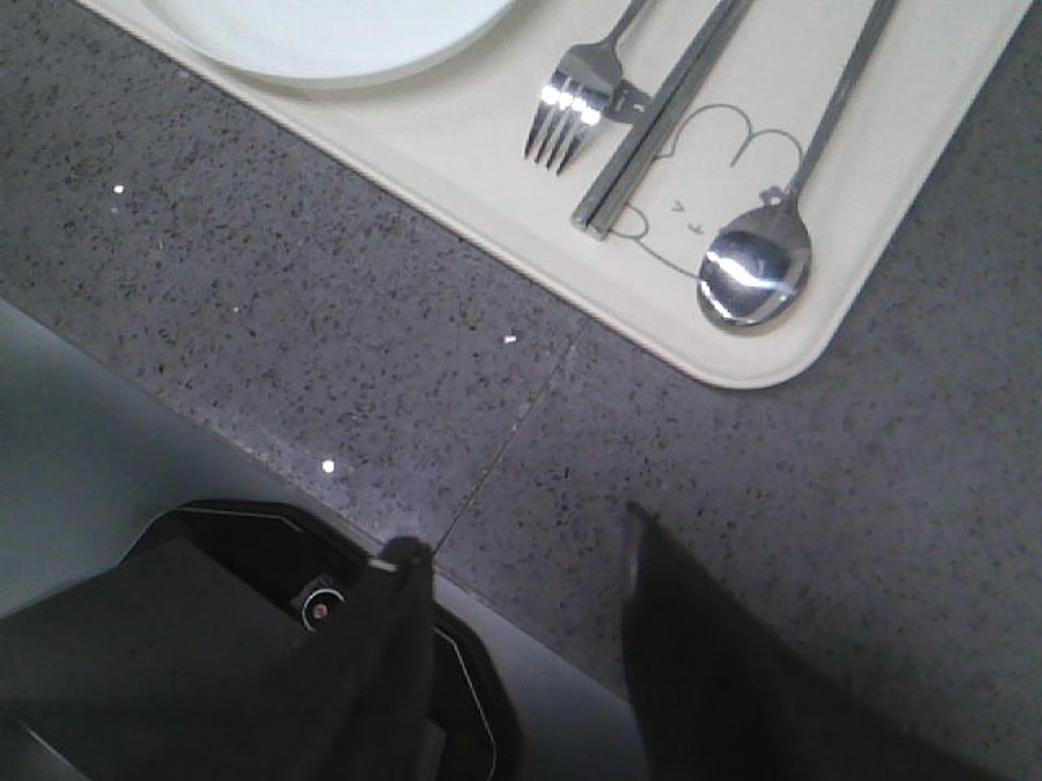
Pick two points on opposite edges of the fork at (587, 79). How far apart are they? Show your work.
Actual size ≈ 2.4 cm
Opposite edges: (561, 62), (614, 96)
Size in the image = sqrt((614 - 561)^2 + (96 - 62)^2) = 63 px
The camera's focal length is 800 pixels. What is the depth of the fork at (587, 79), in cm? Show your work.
Depth = focal length * actual size / size in the image = 800 * 2.4 / 63 = 30.5 cm
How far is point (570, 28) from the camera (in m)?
0.32
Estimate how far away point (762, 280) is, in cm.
29.2
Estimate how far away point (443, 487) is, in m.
0.28
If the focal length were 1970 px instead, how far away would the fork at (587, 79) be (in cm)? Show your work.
Depth = focal length * actual size / size in the image = 1970 * 2.4 / 63 = 75.0 cm
